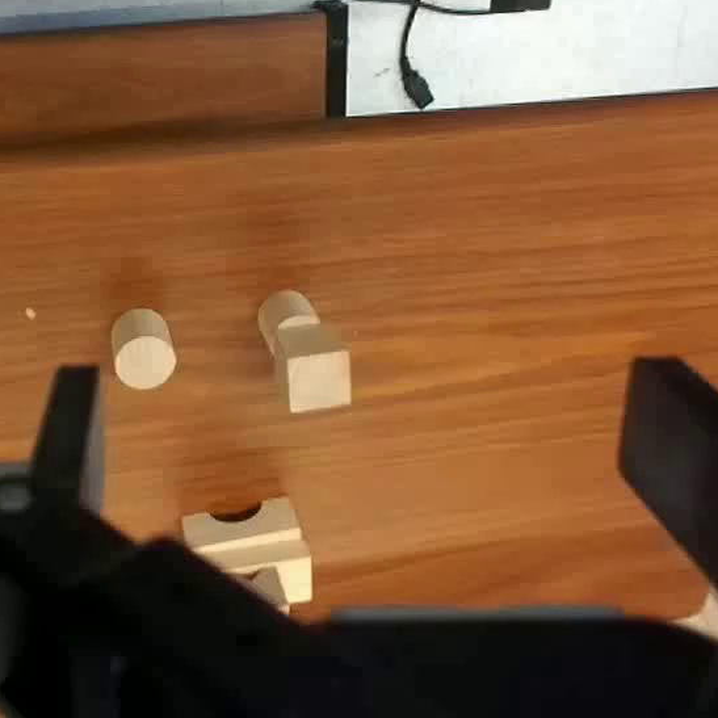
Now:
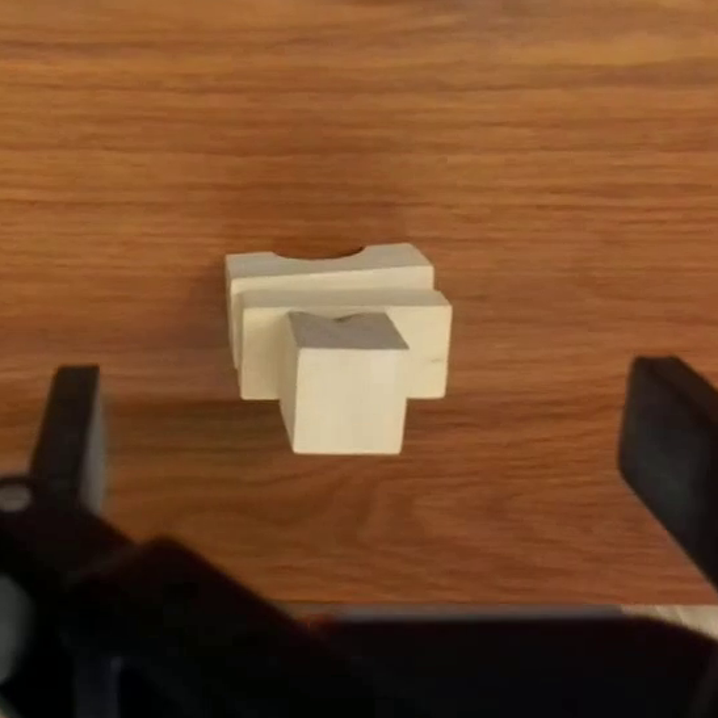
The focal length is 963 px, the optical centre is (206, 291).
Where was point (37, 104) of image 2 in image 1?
hidden
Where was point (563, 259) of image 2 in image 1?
[375, 491]
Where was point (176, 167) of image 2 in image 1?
[147, 477]
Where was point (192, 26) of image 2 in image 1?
[149, 408]
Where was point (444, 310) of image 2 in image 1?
[307, 559]
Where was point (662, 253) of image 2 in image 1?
[431, 481]
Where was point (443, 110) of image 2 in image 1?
[298, 429]
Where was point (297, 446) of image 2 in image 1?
hidden
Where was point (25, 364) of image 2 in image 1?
hidden
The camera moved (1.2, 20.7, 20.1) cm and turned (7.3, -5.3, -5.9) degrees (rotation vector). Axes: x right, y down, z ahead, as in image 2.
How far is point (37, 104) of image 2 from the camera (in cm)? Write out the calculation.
In image 1: hidden, so can't triangulate
Depth by eye ≈ 30.4 cm
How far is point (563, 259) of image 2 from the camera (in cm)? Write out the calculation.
In image 1: (375, 491)
Lens distortion: small
Corrected for the turn = (375, 491) rotated by (-7.3, 5.3, 5.9) degrees = (447, 651)
Shift in y = 651 − 259 = 392 px
Pixels from centre = 651 − 291 = 360 px
Depth = (focal length × move down − pixels from centre × move ahead) ÷ shift = (963 × 20.7 − 360 × 20.1) ÷ 392 = (19934.1 − 7236) ÷ 392 = 12698.1 ÷ 392 = 32.4 cm
